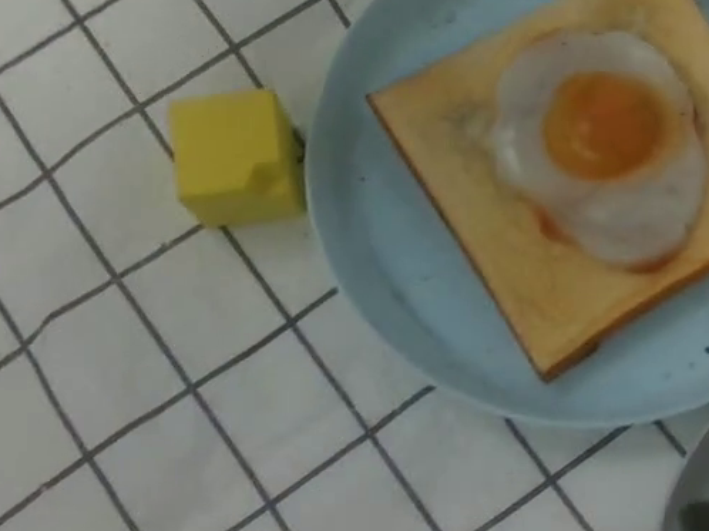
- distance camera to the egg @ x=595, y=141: 430 mm
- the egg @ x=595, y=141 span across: 85 mm
